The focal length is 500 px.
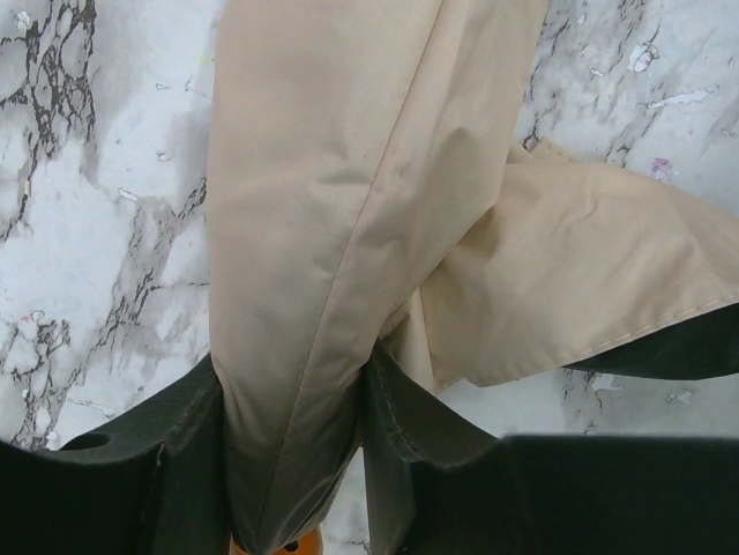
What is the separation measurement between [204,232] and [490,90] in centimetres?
9.6

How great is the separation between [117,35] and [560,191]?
0.439 feet

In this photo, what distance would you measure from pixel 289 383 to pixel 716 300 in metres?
0.085

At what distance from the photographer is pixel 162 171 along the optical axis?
0.501 ft

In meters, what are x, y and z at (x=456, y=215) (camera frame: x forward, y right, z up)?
(0.111, 0.019, 0.013)

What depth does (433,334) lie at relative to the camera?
130 millimetres

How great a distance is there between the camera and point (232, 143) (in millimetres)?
100

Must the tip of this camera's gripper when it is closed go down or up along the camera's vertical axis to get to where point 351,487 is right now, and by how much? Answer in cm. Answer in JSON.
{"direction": "down", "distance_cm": 5.3}

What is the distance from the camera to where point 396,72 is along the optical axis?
93 mm

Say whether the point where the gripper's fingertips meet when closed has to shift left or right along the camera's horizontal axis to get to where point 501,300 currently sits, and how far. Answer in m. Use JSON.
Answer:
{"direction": "right", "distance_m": 0.049}

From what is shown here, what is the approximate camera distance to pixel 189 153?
0.152 meters

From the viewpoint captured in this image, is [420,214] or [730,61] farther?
[730,61]

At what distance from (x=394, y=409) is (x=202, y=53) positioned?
121 millimetres

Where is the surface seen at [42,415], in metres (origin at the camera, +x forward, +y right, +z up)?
(0.165, -0.115, -0.048)

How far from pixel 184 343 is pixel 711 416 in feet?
0.589

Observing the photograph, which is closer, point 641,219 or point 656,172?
point 641,219

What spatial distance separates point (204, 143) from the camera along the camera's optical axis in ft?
0.499

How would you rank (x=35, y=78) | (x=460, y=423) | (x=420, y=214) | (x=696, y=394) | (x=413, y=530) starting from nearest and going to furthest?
1. (x=413, y=530)
2. (x=460, y=423)
3. (x=420, y=214)
4. (x=35, y=78)
5. (x=696, y=394)

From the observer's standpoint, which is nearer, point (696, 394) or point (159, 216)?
point (159, 216)

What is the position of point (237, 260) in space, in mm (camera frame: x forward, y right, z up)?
(100, -27, 3)

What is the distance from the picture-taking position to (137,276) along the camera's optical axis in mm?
158

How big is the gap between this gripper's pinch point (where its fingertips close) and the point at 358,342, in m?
0.044

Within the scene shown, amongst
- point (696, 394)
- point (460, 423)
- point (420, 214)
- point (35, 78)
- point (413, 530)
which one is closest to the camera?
point (413, 530)

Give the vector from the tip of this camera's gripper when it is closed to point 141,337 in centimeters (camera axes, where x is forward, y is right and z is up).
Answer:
(1.4, -5.7, 0.1)

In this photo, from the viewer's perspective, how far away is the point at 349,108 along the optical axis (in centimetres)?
9.2

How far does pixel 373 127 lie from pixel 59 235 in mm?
120

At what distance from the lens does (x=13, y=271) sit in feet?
0.510
